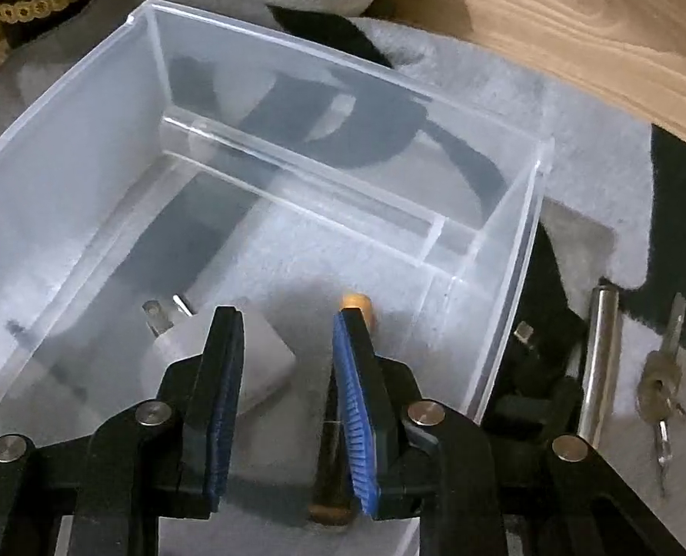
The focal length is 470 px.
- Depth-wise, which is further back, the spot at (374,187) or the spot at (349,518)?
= spot at (374,187)
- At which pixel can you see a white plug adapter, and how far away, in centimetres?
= (270,357), 15.1 cm
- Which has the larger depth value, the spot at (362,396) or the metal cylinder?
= metal cylinder
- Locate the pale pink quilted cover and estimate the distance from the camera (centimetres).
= Pale pink quilted cover not found.
